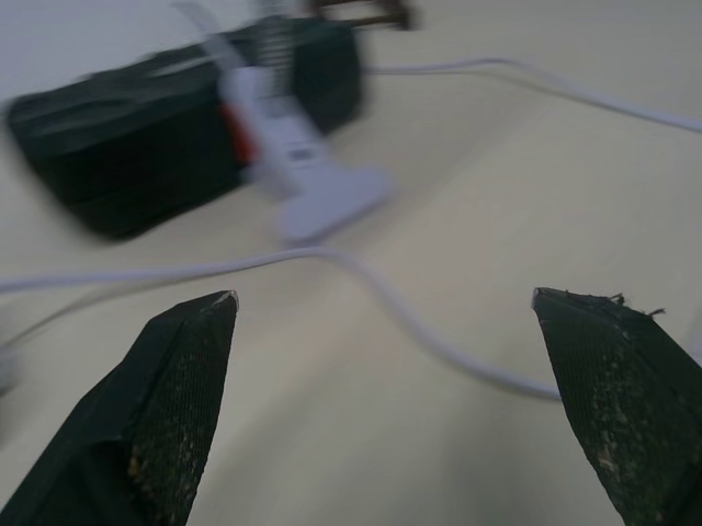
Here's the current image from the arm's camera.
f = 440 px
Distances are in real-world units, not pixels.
Measure point (18, 339) to point (297, 249), straight line. Answer: 14.1 centimeters
Tell me the distance from the camera to point (162, 483). Answer: 6.3 centimeters
I need the depth offset of point (297, 249) relative to point (156, 341), please. Answer: 15.6 centimeters
Give the depth of point (660, 374) relative to the camera. Answer: 6.3 centimeters
Give me the depth of point (398, 218). Answer: 23.9 centimeters
what is distance of point (18, 339) to the camera Answer: 20.5 centimeters
